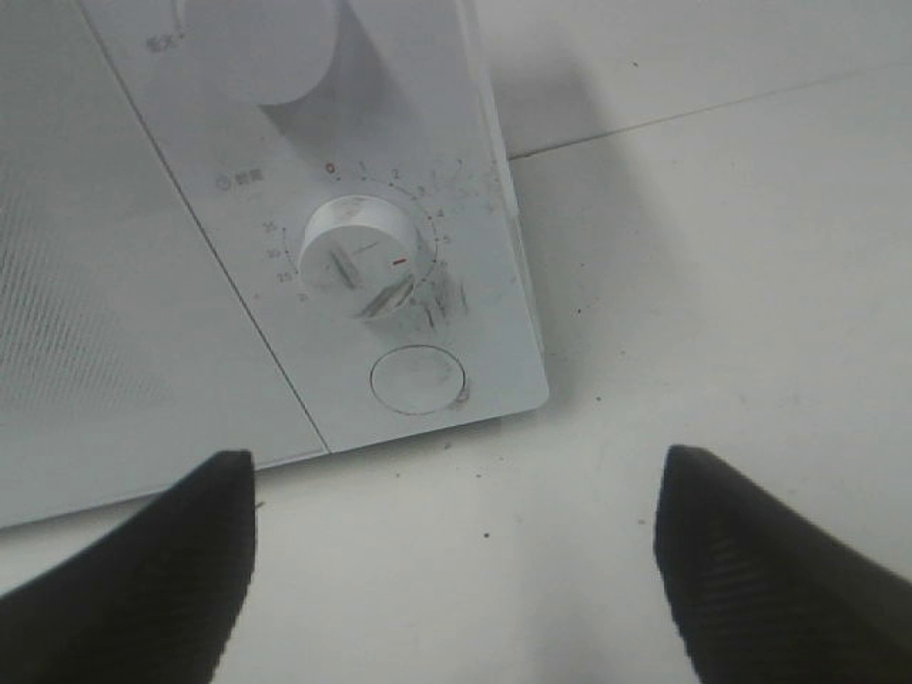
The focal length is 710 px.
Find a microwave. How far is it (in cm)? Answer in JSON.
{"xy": [261, 245], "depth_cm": 23.0}
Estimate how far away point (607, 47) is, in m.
0.61
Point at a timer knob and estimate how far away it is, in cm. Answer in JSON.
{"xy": [359, 252], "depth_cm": 21.5}
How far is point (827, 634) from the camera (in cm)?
7.3
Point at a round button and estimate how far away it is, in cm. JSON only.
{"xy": [419, 378], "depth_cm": 26.6}
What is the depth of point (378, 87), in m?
0.20
